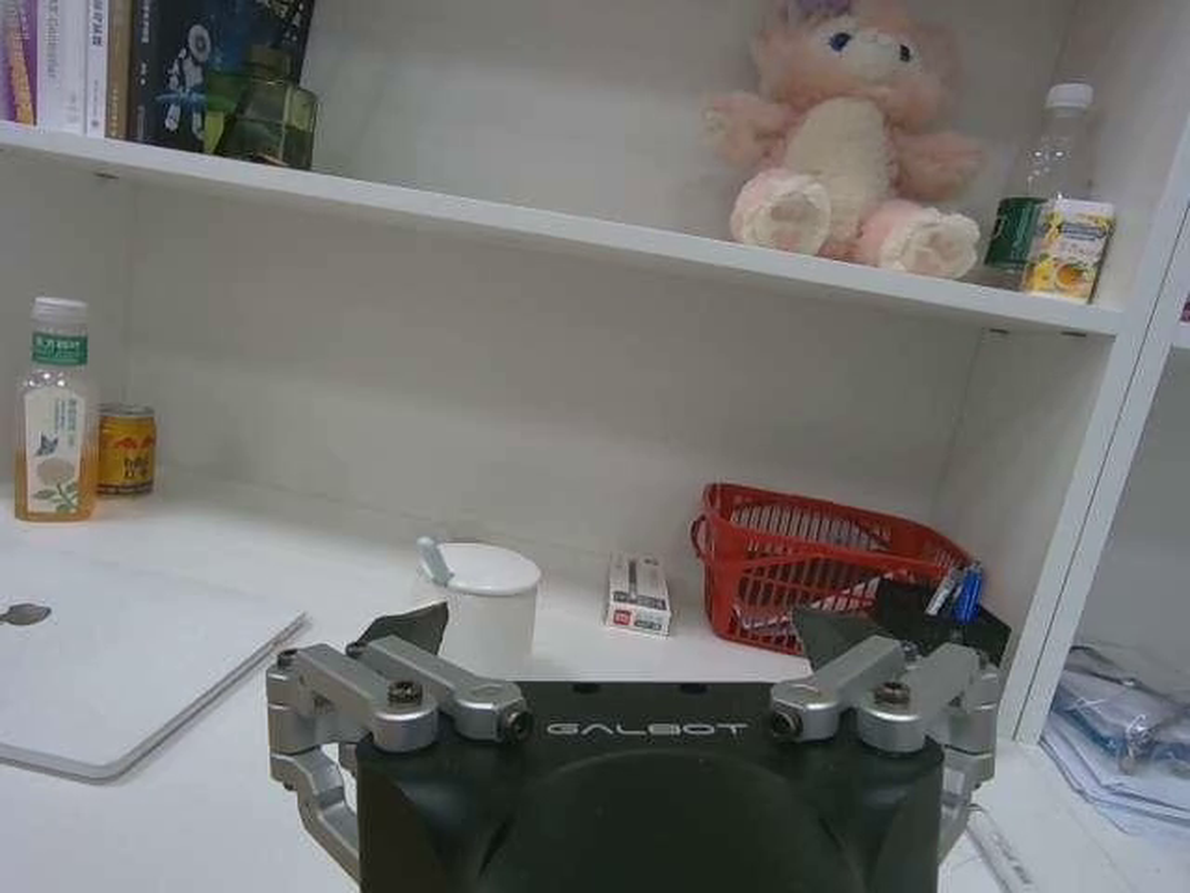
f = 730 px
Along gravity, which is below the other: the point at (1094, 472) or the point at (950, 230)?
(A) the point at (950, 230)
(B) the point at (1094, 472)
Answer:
(B)
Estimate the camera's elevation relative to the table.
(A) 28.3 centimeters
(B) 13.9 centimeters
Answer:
(A)
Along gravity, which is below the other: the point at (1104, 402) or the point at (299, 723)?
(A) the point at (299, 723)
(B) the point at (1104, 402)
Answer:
(A)
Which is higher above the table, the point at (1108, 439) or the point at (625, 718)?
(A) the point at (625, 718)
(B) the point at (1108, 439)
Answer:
(B)
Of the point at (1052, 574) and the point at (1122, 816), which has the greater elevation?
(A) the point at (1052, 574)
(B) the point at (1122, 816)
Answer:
(A)
